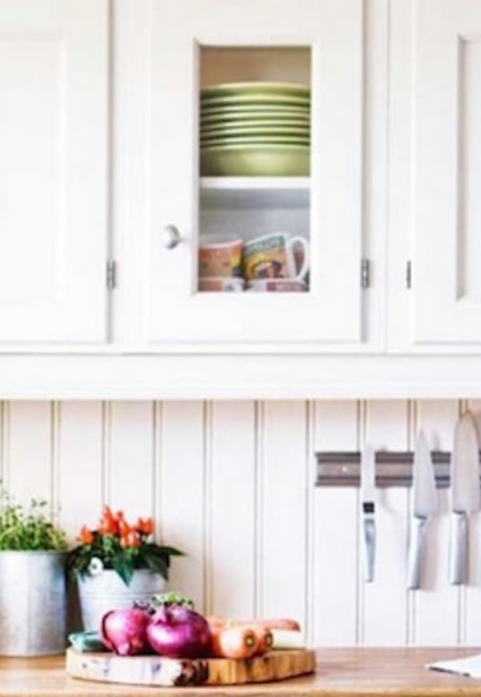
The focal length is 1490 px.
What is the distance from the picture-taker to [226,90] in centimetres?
241

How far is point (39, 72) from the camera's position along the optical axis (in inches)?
93.8

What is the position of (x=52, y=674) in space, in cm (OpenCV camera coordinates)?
(-29, 49, 222)

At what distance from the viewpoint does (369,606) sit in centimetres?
261

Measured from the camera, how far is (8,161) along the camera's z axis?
7.78ft

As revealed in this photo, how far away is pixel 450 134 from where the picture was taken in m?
2.39

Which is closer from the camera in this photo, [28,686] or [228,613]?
[28,686]

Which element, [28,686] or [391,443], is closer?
[28,686]

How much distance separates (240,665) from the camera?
6.95 feet

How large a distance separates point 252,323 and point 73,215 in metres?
0.33

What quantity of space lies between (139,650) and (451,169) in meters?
0.90

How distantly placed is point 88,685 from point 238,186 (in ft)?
2.70

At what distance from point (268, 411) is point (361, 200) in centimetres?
45

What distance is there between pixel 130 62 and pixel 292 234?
0.37 meters

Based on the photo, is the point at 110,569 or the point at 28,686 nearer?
the point at 28,686

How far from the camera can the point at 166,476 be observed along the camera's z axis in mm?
2613

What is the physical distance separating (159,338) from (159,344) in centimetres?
1

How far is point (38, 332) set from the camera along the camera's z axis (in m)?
2.35

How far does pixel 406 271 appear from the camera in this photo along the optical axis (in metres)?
2.38

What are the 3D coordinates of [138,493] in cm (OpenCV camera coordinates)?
(-18, 26, 261)

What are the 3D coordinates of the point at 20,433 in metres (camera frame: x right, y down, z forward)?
(-0.39, 0.15, 2.61)
